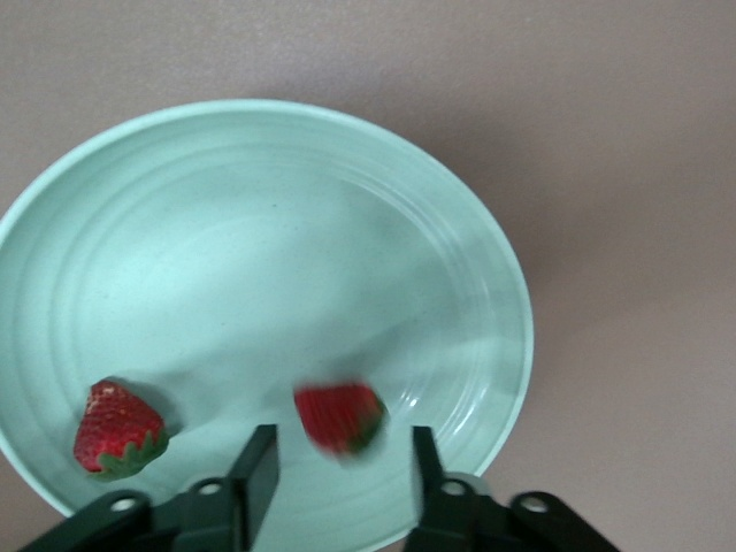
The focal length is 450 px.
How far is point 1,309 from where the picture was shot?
14.5 cm

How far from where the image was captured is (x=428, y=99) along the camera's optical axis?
0.16m

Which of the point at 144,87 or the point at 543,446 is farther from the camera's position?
the point at 543,446

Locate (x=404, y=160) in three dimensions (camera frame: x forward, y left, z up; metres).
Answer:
(0.144, -0.011, 0.039)

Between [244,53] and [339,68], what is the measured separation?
32 millimetres

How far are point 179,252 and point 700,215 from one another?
0.22 m

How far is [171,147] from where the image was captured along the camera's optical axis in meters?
0.14

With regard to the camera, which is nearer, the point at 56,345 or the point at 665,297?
the point at 56,345

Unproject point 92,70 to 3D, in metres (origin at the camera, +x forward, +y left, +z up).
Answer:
(0.142, 0.090, 0.068)

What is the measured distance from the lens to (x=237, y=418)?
7.55 inches

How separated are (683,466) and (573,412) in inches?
3.45

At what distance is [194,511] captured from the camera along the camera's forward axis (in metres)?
0.10

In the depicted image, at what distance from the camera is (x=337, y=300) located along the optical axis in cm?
17.9

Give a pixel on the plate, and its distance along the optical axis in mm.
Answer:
(461, 265), 170 mm

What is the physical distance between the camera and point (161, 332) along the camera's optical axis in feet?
0.57

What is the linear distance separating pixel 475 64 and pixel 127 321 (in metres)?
0.16

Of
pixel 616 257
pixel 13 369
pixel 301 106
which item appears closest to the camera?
pixel 301 106

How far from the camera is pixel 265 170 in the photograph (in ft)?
0.51
